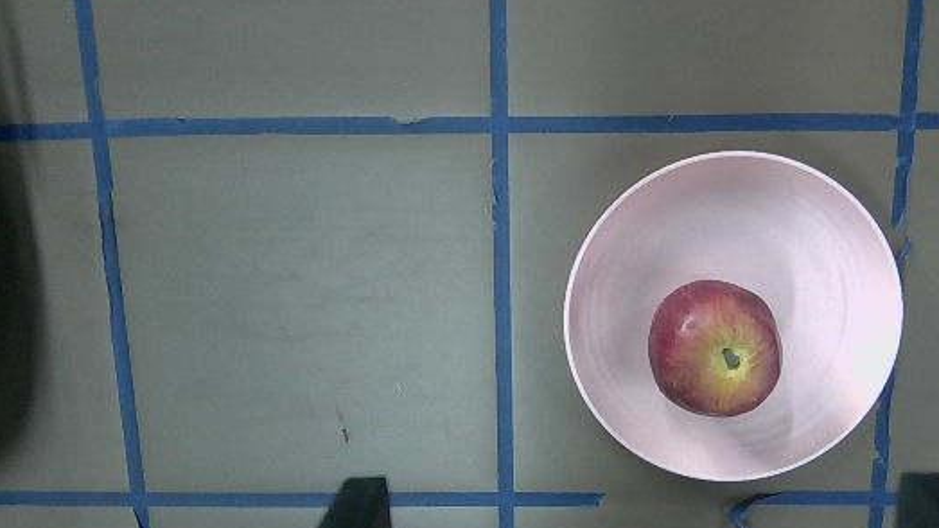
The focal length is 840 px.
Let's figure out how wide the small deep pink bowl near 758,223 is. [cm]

19.5 cm

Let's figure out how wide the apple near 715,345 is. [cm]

7.0 cm

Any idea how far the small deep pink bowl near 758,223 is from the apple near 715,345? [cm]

9.3 cm

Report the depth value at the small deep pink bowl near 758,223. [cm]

49.3 cm

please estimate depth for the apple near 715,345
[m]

0.440 m

